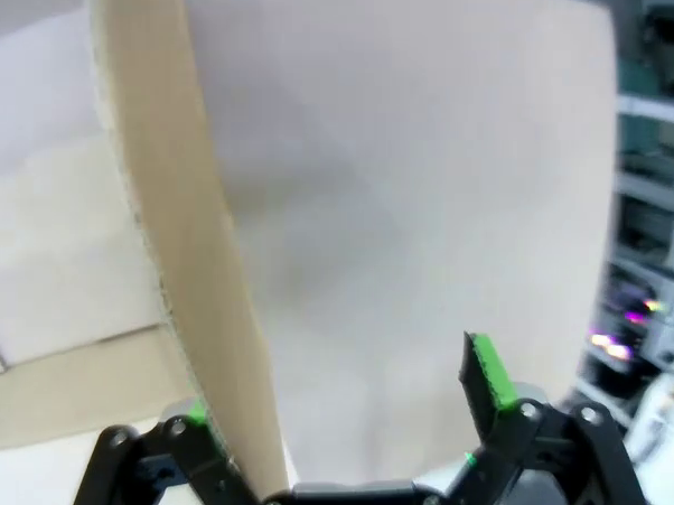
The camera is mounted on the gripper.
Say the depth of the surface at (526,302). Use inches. Approximately 17.2 inches.
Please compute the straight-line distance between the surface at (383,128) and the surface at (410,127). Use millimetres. Approximately 24 millimetres.
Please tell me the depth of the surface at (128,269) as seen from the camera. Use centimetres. Approximately 26.9 centimetres.
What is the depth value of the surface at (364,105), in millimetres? Approximately 295 millimetres.
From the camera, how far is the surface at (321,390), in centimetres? Approximately 37.7 centimetres.
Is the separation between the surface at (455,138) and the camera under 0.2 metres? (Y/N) N.
